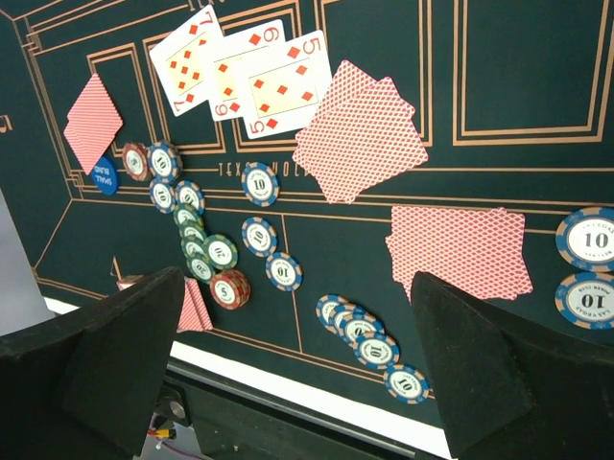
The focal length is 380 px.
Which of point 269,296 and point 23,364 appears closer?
point 23,364

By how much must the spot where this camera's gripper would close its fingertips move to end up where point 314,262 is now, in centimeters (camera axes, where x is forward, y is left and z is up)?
(18.8, -1.1, -1.1)

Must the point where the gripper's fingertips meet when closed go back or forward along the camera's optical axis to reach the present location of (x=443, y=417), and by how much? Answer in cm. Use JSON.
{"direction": "back", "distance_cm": 3.4}

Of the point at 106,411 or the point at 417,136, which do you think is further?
the point at 417,136

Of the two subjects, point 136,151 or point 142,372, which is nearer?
point 142,372

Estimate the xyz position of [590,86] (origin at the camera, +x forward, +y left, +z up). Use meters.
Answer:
(0.201, -0.154, 0.077)

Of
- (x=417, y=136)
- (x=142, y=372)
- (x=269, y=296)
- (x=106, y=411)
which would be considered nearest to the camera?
(x=106, y=411)

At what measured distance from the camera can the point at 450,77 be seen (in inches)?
9.19

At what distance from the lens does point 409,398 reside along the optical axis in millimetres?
333

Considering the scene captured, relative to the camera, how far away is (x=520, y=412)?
76mm

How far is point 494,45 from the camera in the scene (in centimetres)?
21.6

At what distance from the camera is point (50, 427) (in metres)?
0.071

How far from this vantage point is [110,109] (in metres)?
0.403

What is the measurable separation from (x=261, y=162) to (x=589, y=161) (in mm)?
232

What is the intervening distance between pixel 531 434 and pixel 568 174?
7.79 inches

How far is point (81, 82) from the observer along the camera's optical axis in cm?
41.6

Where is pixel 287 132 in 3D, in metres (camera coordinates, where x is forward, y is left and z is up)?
(0.306, 0.014, 0.078)

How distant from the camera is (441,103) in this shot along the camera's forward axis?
241 mm

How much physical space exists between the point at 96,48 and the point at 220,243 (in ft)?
0.785

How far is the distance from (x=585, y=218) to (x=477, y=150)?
2.87 inches

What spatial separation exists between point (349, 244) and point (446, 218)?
82 mm

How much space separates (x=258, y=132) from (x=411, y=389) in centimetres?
25.9

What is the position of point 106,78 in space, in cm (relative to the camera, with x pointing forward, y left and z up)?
(39.2, 20.7, 15.8)

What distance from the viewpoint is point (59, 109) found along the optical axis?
455 millimetres

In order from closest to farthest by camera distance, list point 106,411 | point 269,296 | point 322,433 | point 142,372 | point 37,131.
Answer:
point 106,411
point 142,372
point 269,296
point 322,433
point 37,131

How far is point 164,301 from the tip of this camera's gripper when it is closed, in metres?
0.050

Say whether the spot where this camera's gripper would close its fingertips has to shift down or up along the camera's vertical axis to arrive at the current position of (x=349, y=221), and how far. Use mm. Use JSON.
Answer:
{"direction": "up", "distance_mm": 24}
